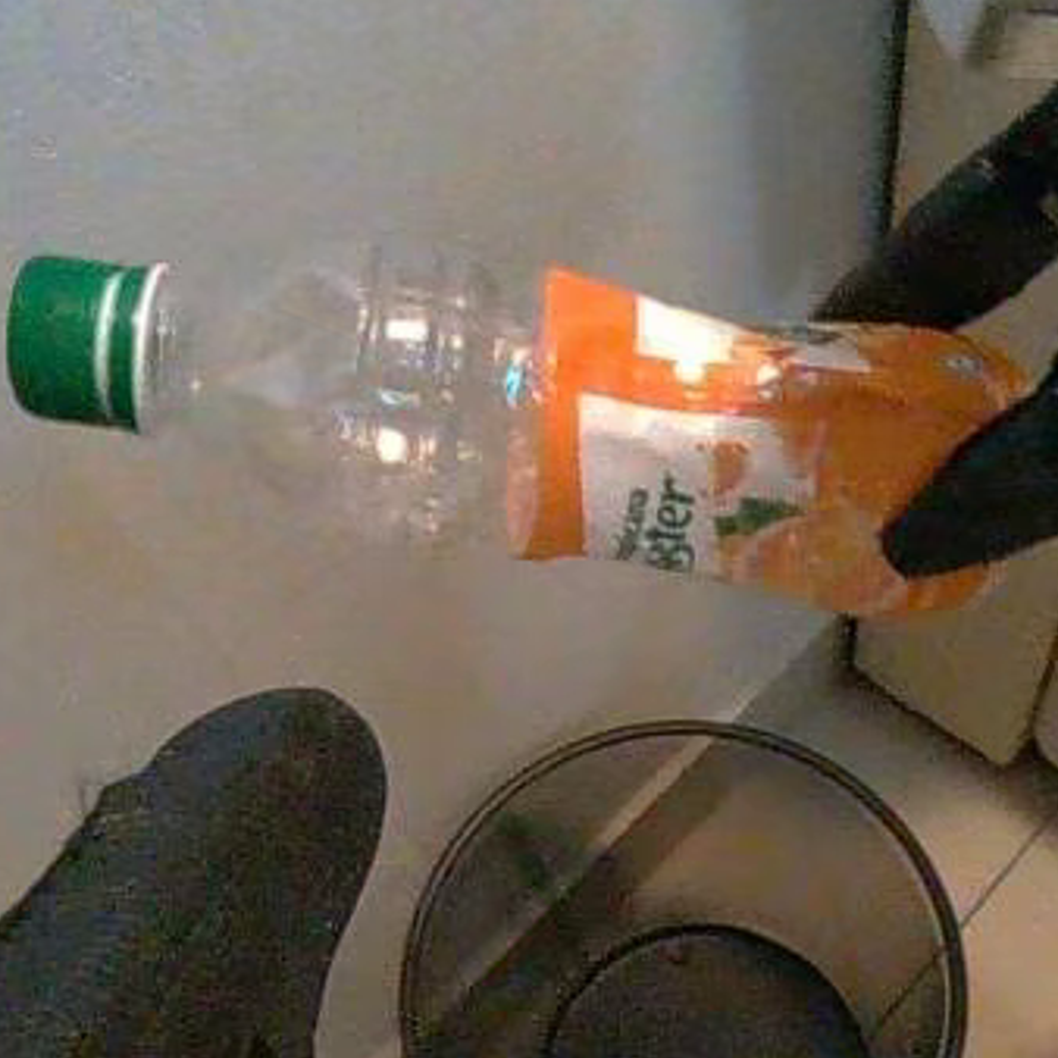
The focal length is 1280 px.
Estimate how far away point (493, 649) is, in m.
0.568
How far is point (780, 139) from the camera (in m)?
0.503
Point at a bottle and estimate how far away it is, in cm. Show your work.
Location: (583, 417)
Edge pixels: (9, 329), (927, 477)
Apparent size = sqrt((927 - 9)^2 + (477 - 329)^2) = 930 px
Real size: about 16.2 cm
Distance from the camera = focal length * real size / apparent size = 1280 * 16.2 / 930 = 22.3 cm
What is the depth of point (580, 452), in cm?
22.7
